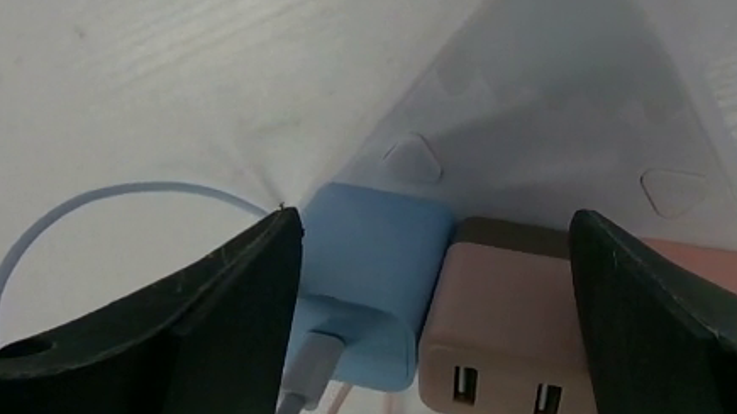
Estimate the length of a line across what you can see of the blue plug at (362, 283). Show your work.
Physical size: about 5.1 cm
Edge pixels: (341, 380), (384, 191)
Size in pixels = sqrt((384 - 341)^2 + (380 - 191)^2) = 194 px
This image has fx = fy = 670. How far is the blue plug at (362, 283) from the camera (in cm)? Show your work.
Distance from the camera = focal length * physical size / size in pixels = 670 * 5.1 / 194 = 17.6 cm
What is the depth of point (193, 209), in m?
0.241
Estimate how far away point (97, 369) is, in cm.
6.5
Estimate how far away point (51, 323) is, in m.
0.273
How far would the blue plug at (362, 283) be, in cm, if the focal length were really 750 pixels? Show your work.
Distance from the camera = focal length * physical size / size in pixels = 750 * 5.1 / 194 = 19.7 cm
